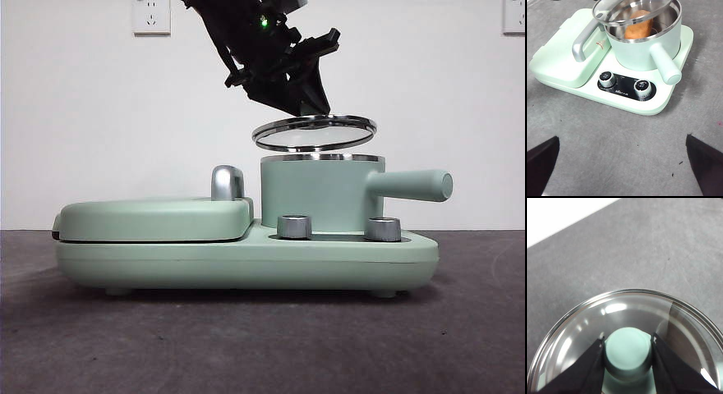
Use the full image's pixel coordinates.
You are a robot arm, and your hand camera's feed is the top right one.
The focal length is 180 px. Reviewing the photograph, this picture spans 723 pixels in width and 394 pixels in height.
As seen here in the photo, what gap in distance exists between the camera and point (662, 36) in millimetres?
335

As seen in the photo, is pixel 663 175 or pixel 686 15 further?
pixel 686 15

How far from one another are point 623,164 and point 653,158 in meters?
0.060

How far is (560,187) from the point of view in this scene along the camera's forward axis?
1.165 feet

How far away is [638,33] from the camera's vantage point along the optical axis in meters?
0.365

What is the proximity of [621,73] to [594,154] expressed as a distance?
0.183 meters

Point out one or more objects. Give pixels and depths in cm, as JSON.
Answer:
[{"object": "steamer", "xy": [645, 46], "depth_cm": 34.2}, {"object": "orange-brown potato", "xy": [638, 25], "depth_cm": 36.2}, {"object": "grey table", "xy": [610, 135], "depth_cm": 39.4}, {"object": "lid", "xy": [630, 9], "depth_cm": 38.5}]

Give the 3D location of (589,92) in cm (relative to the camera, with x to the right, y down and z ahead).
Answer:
(-7.8, -1.3, 40.3)

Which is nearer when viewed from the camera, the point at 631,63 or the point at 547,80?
the point at 631,63

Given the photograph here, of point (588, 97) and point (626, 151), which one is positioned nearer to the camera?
point (626, 151)

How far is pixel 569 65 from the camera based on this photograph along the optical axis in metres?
0.415

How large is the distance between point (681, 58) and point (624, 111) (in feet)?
0.558

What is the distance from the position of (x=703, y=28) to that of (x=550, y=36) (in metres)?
0.509

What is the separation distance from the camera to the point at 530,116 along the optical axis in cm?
47.3

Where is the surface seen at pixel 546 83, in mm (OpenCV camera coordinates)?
(-194, -37, 457)

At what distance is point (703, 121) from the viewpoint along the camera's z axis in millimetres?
366

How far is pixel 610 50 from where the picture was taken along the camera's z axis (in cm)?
46.2

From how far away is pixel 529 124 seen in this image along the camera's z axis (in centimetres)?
45.8
